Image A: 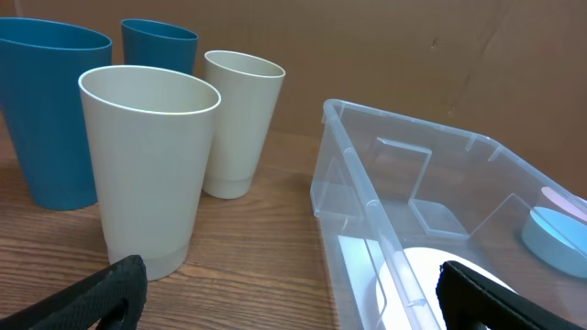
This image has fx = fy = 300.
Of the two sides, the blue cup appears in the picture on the left.
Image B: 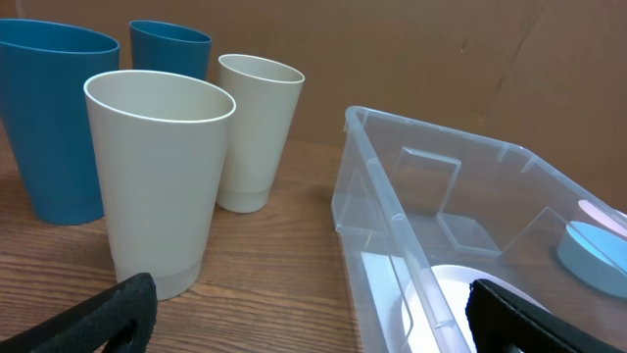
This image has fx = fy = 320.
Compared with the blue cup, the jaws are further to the right in the image.
